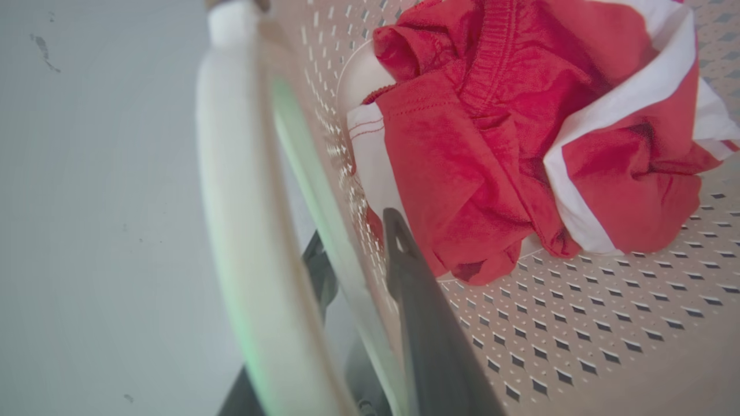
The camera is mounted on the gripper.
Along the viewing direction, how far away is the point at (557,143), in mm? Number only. 188
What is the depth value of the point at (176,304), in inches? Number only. 12.9
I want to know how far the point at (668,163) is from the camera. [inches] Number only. 7.2
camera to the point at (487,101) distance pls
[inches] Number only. 7.7
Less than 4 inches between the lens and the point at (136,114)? No.
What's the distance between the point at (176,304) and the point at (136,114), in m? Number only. 0.216
